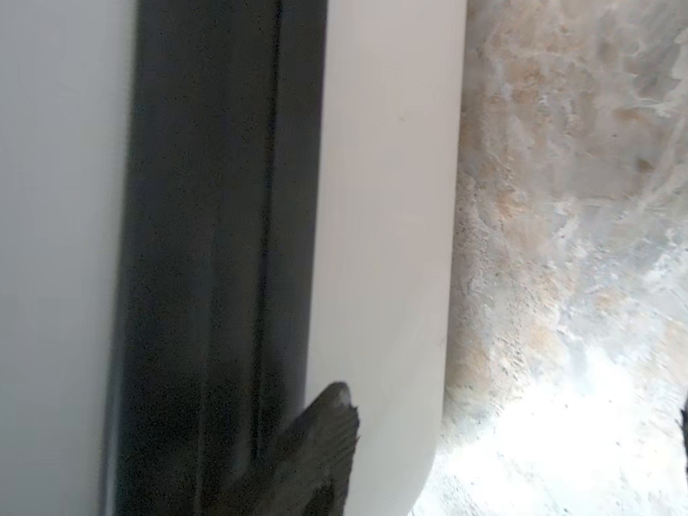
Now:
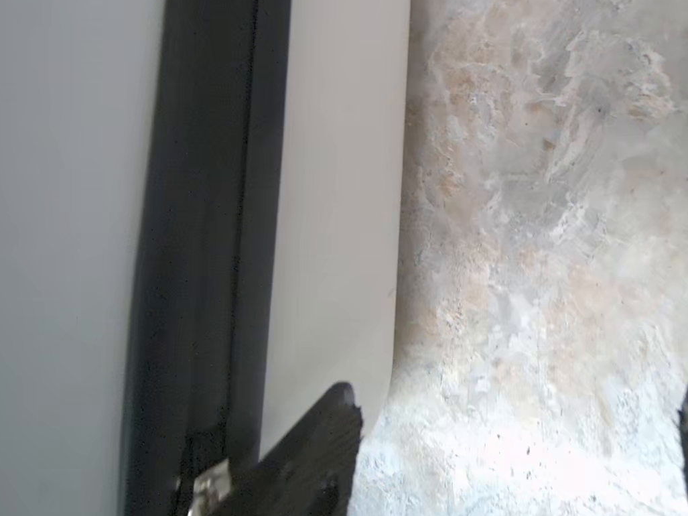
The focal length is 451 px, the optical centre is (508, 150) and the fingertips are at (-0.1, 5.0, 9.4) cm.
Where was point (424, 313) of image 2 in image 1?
[474, 353]
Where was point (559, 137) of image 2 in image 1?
[659, 156]
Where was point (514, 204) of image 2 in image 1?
[595, 236]
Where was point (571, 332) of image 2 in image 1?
[666, 403]
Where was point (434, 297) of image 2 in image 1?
[487, 335]
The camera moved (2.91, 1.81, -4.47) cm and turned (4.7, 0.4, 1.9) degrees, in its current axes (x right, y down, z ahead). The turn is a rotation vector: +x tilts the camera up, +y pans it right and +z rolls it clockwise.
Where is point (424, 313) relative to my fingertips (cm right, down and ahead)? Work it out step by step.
Same point in image 1: (474, 353)
Lens distortion: small
Corrected for the turn = (474, 353) rotated by (-4.7, -0.4, -1.9) degrees = (477, 401)
Disparity in y = 401 - 313 = 88 px
Pixels from centre = 401 - 150 = 251 px
Depth = (focal length × move down - pixels from centre × move ahead) / disparity = (451 × 1.81 - 251 × (-4.47)) / 88 = (816.31 - (-1121.97)) / 88 = 1938.28 / 88 = 22.0 cm
Right of the camera ≈ -4.1 cm
Down from the camera ≈ 7.4 cm
Offset = (right, down, depth) - fingertips = (-4.1, 7.4, 22.0) - (-0.1, 5.0, 9.4) = (-4.0, 2.4, 12.6) cm
Is that point where the fingertips would close? no
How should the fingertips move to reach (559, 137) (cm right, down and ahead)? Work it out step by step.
Same point in image 1: (659, 156)
Lens distortion: small
Corrected for the turn = (659, 156) rotated by (-4.7, -0.4, -1.9) degrees = (657, 188)
Disparity in x = 657 - 559 = 98 px
Pixels from centre = 657 - 508 = 149 px
Depth = (focal length × move right - pixels from centre × move ahead) / disparity = (451 × 2.91 - 149 × (-4.47)) / 98 = (1312.41 - (-666.03)) / 98 = 1978.44 / 98 = 20.2 cm
Right of the camera = (x - centre x) × depth / focal length = (559 - 508) × 20.2 / 451 = 2.3 cm
Down from the camera = (y - centre y) × depth / focal length = (137 - 150) × 20.2 / 451 = -0.6 cm
Offset = (right, down, depth) - fingertips = (2.3, -0.6, 20.2) - (-0.1, 5.0, 9.4) = (2.4, -5.6, 10.8) cm
Is that point where the fingertips would close? no
